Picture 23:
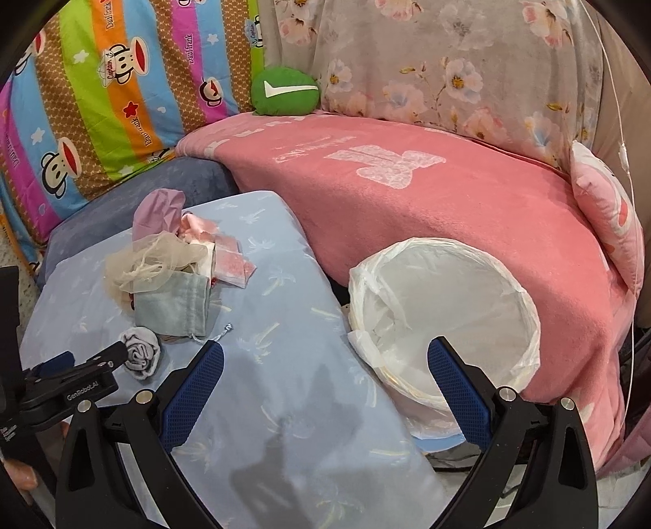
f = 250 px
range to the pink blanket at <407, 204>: 15.3in
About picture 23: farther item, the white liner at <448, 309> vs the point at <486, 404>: the white liner at <448, 309>
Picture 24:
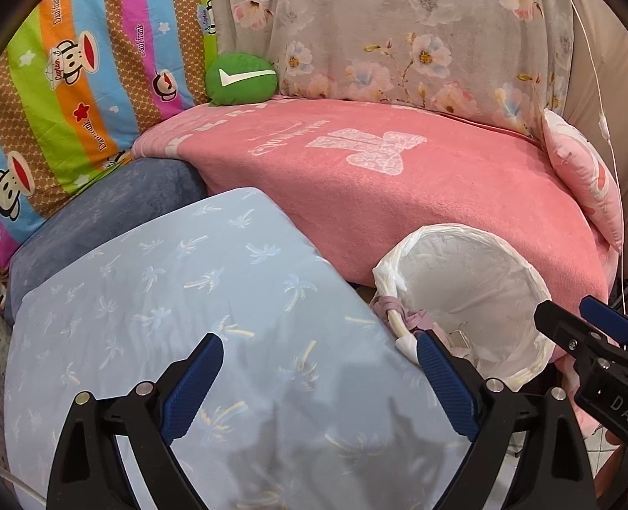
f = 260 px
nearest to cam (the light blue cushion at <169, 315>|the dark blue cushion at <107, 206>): the light blue cushion
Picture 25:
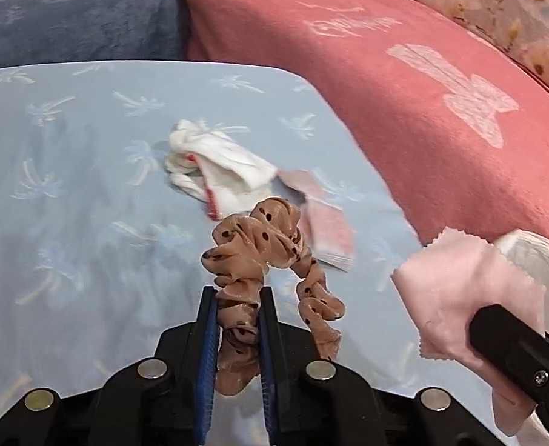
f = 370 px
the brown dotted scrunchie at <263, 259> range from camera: 4.9in
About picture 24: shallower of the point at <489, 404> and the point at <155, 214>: the point at <489, 404>
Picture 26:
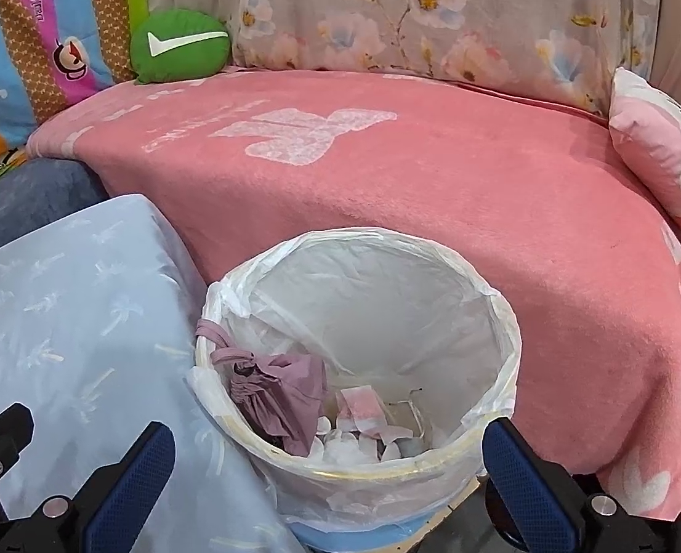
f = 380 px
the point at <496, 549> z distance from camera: 28.2in
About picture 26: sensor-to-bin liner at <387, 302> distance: 16.1in
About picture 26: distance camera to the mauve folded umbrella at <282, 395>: 12.1in
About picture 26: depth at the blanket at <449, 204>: 15.0in
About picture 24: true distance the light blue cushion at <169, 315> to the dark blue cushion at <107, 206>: 20.8in
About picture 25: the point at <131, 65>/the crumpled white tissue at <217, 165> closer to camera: the crumpled white tissue at <217, 165>
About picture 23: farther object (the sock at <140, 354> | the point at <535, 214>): the point at <535, 214>
